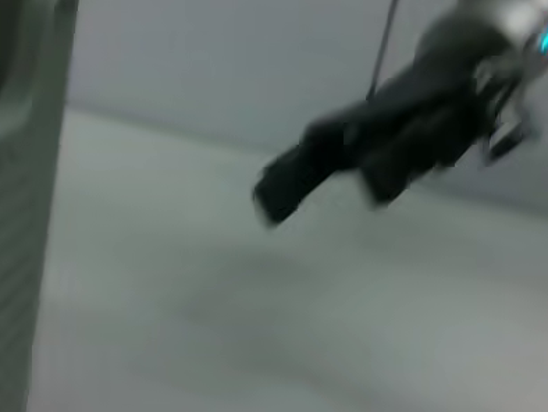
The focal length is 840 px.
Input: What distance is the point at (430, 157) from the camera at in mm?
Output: Approx. 331 mm
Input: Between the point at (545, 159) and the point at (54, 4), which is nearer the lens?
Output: The point at (54, 4)
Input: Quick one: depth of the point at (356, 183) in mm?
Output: Approx. 790 mm
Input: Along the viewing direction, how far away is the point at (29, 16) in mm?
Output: Approx. 226 mm
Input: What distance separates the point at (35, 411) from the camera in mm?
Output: Approx. 360 mm
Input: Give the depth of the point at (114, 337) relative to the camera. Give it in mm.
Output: Approx. 433 mm
